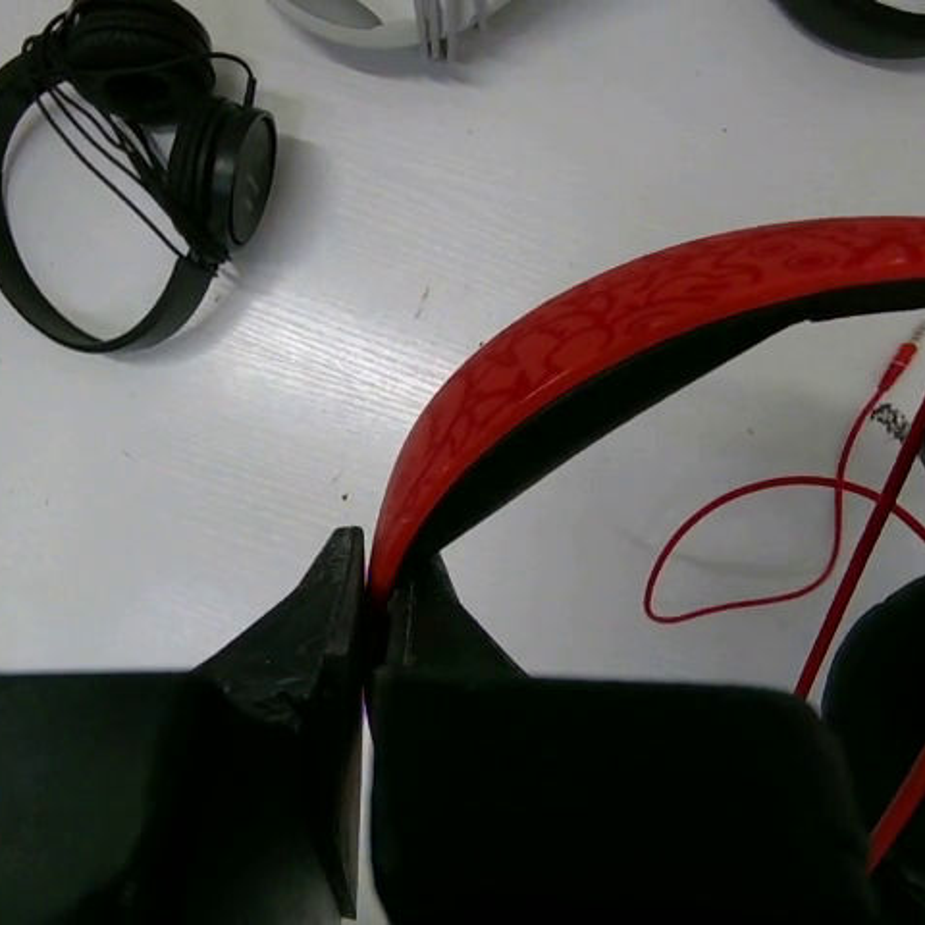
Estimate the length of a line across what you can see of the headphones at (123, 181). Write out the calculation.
Actual size ≈ 14.9 cm
Edge pixels: (1, 68), (218, 268)
Apparent size = √((218 - 1)² + (268 - 68)²) = 295 px
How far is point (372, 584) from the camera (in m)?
0.12
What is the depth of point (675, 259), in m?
0.11
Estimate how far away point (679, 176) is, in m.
0.37
